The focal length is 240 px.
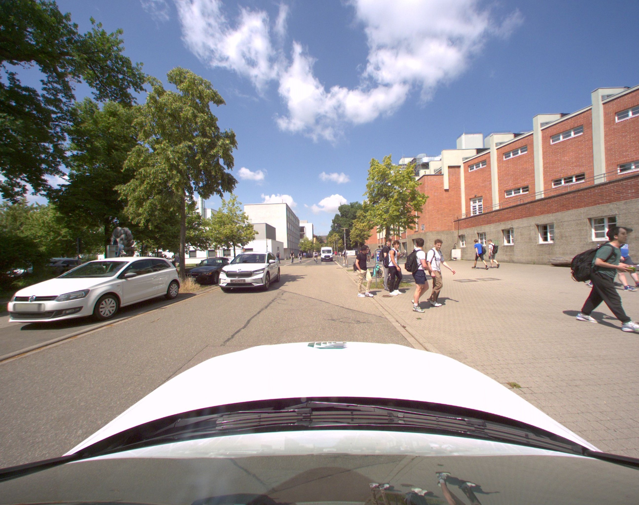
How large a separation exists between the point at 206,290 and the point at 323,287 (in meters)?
4.96

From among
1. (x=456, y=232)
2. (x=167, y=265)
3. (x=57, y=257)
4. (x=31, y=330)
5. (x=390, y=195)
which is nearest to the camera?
(x=31, y=330)

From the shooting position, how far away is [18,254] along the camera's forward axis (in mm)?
9849

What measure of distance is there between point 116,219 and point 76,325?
1458 centimetres

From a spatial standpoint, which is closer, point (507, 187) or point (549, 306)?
point (549, 306)

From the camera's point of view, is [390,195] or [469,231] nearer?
[390,195]

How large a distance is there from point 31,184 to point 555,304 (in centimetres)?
2303

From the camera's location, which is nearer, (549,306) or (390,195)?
(549,306)

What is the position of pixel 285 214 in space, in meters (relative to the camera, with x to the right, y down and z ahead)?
(-11.10, -10.27, 68.55)

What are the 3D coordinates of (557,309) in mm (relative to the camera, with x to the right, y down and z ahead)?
(5183, 1275, 5317)

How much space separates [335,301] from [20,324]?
756cm

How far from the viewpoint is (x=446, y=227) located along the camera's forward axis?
81.7 ft

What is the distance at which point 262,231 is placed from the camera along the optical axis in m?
51.5

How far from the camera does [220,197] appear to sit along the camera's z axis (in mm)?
11143

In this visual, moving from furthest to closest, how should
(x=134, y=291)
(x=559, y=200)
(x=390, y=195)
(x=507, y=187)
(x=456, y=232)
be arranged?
1. (x=456, y=232)
2. (x=507, y=187)
3. (x=559, y=200)
4. (x=390, y=195)
5. (x=134, y=291)

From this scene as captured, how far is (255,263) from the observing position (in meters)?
10.1

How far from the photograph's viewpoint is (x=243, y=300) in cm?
771

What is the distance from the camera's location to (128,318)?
19.2ft

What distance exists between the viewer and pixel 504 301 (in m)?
6.32

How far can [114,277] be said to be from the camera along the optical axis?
19.7ft

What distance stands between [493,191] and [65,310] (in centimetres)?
2817

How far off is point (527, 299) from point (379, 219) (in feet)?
18.6

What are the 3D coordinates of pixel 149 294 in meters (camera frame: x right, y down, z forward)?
(-5.07, 1.24, 6.94)
